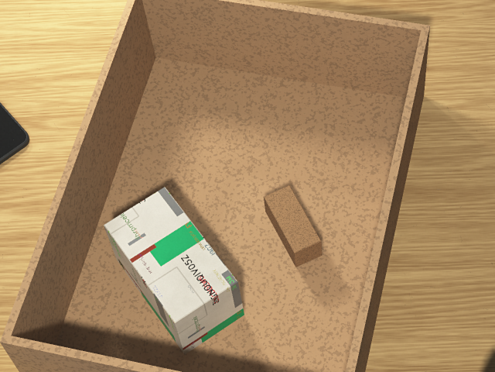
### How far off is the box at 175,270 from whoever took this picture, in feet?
3.6

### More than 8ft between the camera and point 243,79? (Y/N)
N

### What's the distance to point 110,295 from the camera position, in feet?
3.8

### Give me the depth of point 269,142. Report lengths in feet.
4.1

